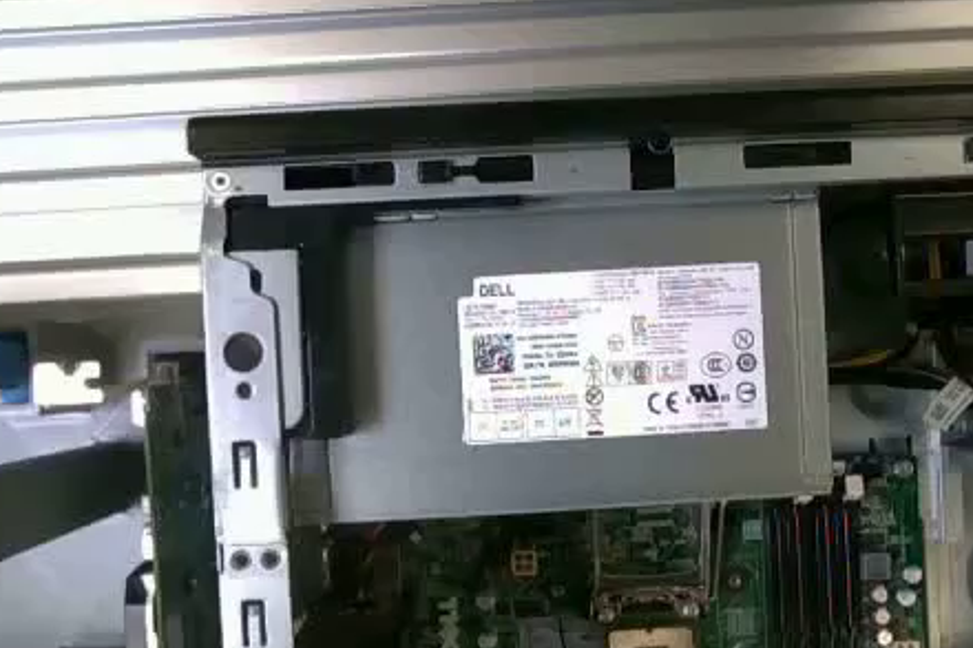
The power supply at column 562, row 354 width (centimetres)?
I'd put it at 7.7 centimetres.

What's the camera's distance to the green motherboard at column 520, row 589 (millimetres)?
367 millimetres from the camera.

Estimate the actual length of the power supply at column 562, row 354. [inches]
Roughly 4.8 inches.

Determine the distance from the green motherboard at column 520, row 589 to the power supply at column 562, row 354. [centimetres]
~17.1 centimetres

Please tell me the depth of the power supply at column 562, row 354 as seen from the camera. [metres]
Close to 0.224 metres.

